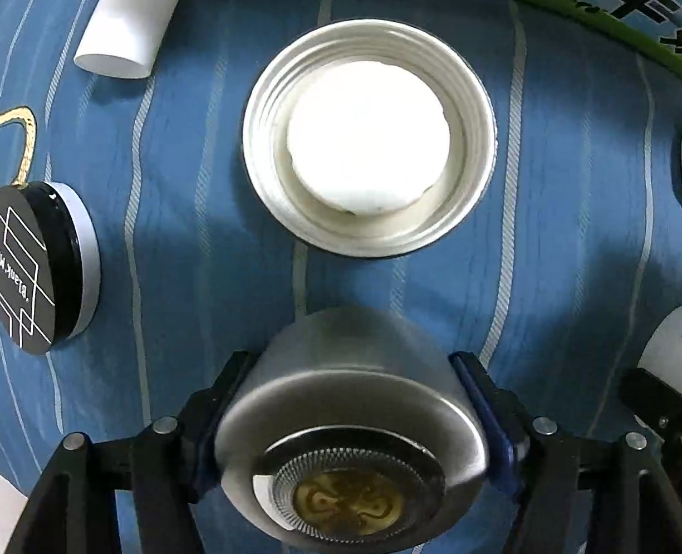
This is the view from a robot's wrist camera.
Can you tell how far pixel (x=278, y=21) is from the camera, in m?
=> Close to 0.099 metres.
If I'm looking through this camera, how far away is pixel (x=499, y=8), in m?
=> Around 0.094 metres.
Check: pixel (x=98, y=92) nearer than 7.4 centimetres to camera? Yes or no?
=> No
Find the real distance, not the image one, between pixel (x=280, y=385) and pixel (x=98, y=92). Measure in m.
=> About 0.144 metres, straight-line.
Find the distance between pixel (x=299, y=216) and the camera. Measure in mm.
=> Estimated at 92 millimetres.
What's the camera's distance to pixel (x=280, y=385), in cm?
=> Pixel (x=280, y=385) sits about 7.1 centimetres away.
